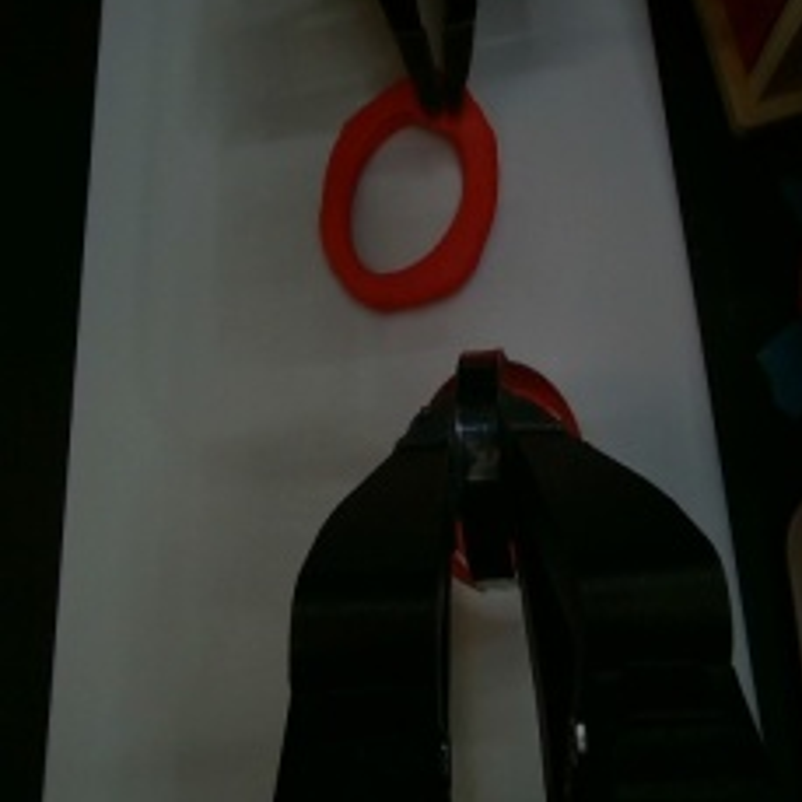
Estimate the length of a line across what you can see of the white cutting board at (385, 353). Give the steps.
Real size ≈ 25.7 cm
Opposite edges: (78, 353), (698, 353)
Apparent size = 698 − 78 = 620 px
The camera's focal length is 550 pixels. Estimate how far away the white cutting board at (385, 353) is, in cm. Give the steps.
Depth = focal length × real size ÷ apparent size = 550 × 25.7 ÷ 620 = 22.8 cm
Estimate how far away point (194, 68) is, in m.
0.260
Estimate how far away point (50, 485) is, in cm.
22.4
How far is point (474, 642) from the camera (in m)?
0.196
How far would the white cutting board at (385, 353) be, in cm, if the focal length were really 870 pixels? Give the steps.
Depth = focal length × real size ÷ apparent size = 870 × 25.7 ÷ 620 = 36.1 cm
